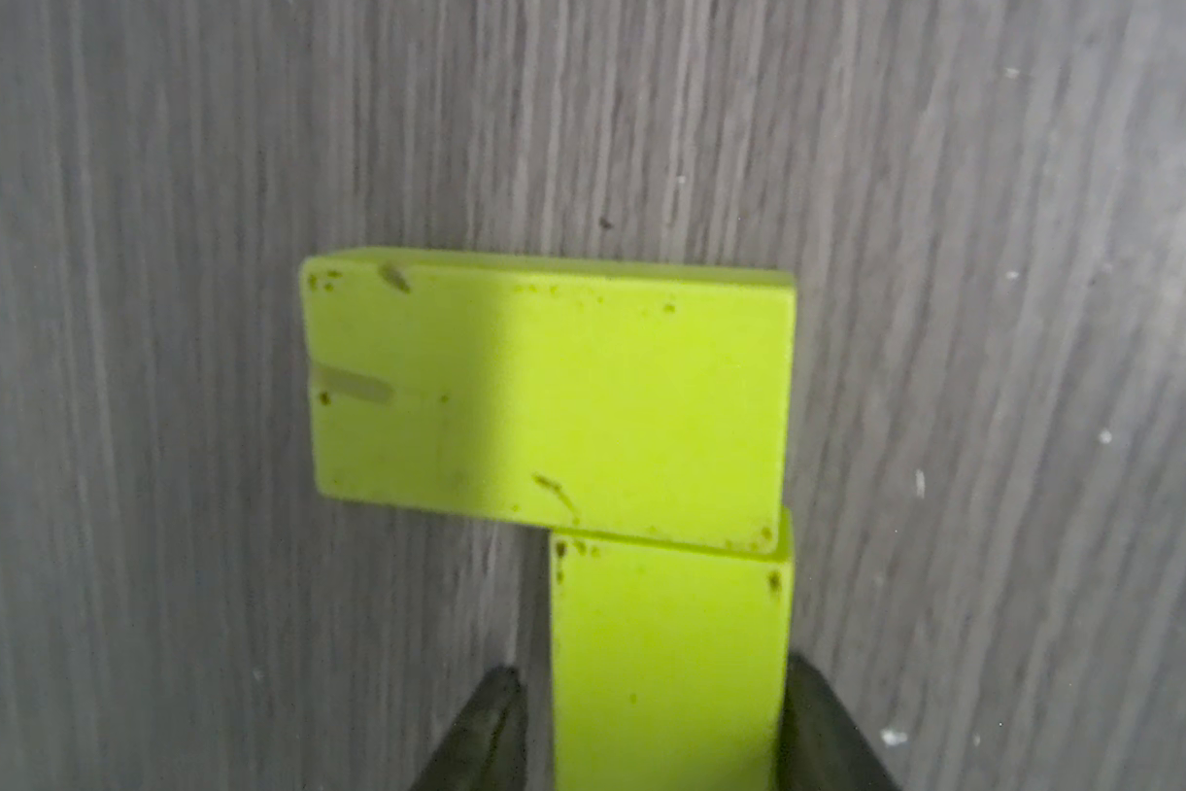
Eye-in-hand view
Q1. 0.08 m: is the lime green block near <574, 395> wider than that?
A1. No

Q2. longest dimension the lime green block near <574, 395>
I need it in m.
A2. Approximately 0.058 m

